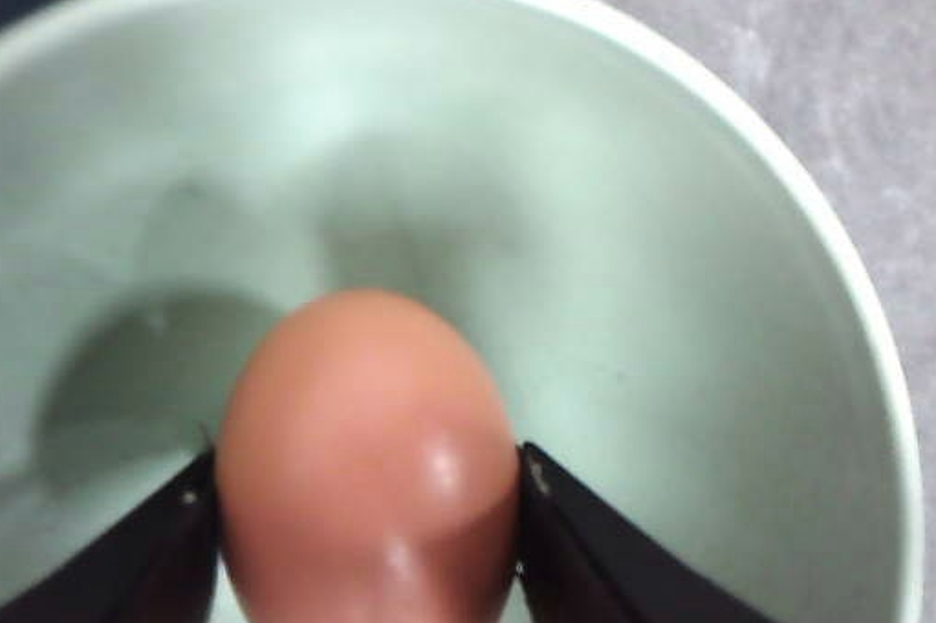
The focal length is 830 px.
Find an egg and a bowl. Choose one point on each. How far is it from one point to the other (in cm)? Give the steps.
Egg: at (367, 448), depth ≈ 10.0 cm
Bowl: at (33, 277), depth ≈ 10.9 cm
Gap in the image plane ≈ 4.8 cm
Depth gap = 10.9 - 10.0 = 0.9 cm
Total distance = √(gap in the image plane² + depth gap²) = √(4.8² + 0.9²) = 4.9 cm
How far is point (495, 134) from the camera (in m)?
0.117
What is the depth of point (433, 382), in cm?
10.6
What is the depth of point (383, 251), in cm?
14.2
